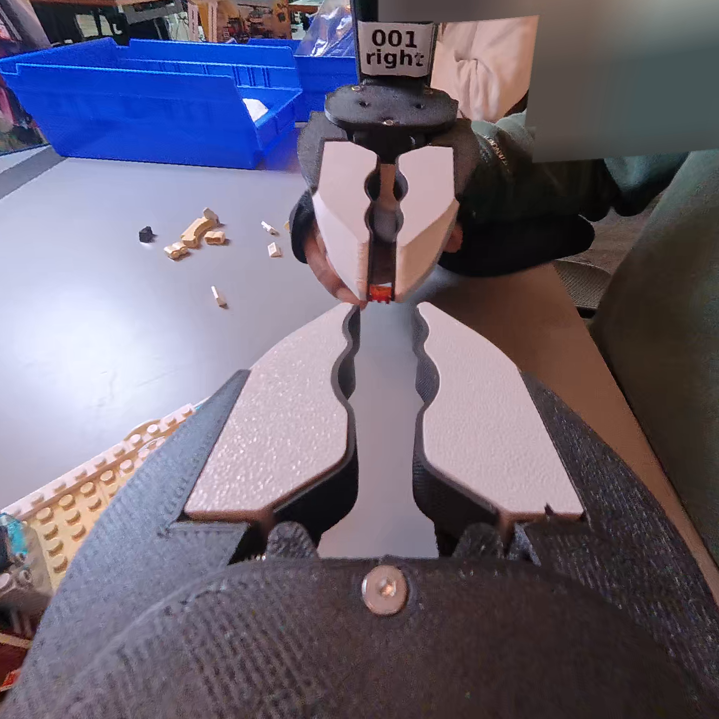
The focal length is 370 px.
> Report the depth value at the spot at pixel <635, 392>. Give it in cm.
21.6 centimetres.
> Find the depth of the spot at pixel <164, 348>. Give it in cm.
26.7 centimetres.
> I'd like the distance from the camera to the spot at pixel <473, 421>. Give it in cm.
8.0 centimetres.
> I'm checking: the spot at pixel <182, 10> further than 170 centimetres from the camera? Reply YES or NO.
YES.
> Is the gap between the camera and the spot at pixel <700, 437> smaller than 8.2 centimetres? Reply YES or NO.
NO.
